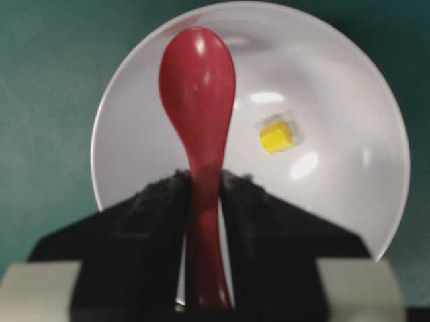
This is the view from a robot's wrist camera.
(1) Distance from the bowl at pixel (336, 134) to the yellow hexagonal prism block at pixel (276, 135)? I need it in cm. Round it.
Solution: 3 centimeters.
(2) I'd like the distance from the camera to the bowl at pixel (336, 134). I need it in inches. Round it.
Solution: 9 inches.
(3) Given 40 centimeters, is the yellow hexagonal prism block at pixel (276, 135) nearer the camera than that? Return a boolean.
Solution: True
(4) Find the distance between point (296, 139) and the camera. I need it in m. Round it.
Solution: 0.26 meters.
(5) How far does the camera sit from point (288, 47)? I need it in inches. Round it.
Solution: 9 inches.
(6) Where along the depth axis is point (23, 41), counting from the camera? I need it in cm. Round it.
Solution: 29 centimeters.
